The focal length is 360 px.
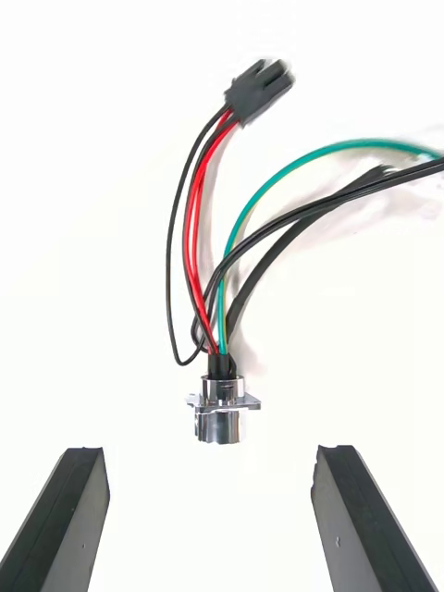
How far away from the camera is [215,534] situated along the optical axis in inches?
8.62

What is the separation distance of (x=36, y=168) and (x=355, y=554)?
0.191 meters

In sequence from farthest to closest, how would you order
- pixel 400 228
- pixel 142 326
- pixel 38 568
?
pixel 142 326 → pixel 400 228 → pixel 38 568

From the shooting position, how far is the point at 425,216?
0.142 m

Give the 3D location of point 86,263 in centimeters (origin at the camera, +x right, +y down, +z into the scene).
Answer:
(-6.7, -1.6, 18.3)

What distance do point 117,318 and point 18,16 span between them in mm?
140

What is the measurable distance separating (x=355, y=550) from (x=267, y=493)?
14.2cm

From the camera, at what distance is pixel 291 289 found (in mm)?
163

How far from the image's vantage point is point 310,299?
162 mm

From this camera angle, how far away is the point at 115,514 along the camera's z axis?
0.234 m

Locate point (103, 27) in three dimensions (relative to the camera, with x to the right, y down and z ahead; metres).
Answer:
(-0.048, -0.110, 0.148)

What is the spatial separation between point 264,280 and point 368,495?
0.323 feet

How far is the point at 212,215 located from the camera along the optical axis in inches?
6.31

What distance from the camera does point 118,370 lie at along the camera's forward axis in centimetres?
19.8

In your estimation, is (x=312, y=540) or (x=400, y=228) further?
(x=312, y=540)

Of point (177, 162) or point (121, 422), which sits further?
point (121, 422)

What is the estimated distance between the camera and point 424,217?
14.2cm

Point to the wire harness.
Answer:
(216, 277)
